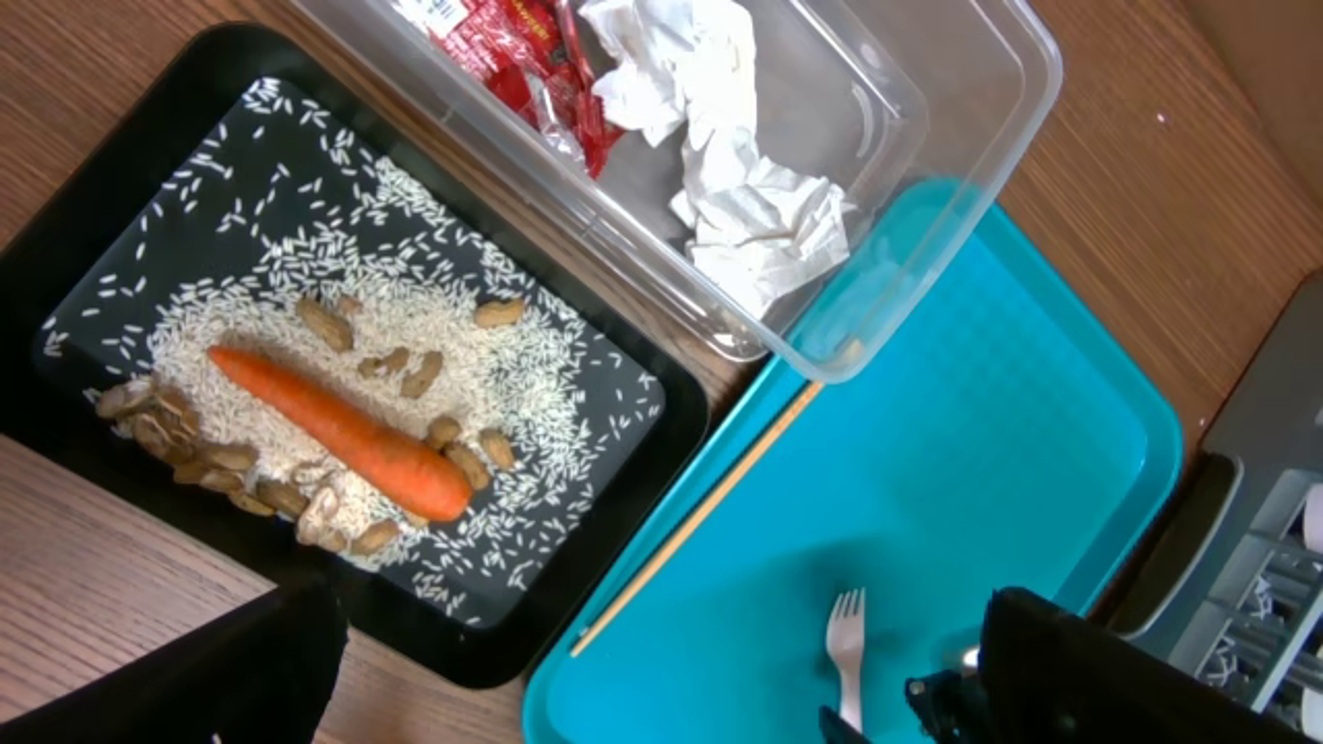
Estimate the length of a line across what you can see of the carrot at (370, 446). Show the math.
Real size ~ 12.7 cm
Opposite edges: (226, 347), (463, 510)
Size in the image = sqrt((463 - 226)**2 + (510 - 347)**2) = 288 px
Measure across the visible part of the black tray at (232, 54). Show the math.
Real size ~ 28.9 cm
Opposite edges: (73, 175), (582, 598)
Size in the image = sqrt((582 - 73)**2 + (598 - 175)**2) = 662 px
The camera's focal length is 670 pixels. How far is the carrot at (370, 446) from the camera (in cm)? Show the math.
Depth = focal length * real size / size in the image = 670 * 12.7 / 288 = 29.5 cm
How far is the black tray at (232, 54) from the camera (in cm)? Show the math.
Depth = focal length * real size / size in the image = 670 * 28.9 / 662 = 29.2 cm
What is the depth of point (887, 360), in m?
0.404
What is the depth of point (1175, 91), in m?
0.446
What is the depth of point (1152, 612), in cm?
45.9
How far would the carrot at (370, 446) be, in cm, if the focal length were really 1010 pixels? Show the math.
Depth = focal length * real size / size in the image = 1010 * 12.7 / 288 = 44.5 cm
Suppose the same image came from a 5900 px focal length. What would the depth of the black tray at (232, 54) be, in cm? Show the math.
Depth = focal length * real size / size in the image = 5900 * 28.9 / 662 = 257.6 cm
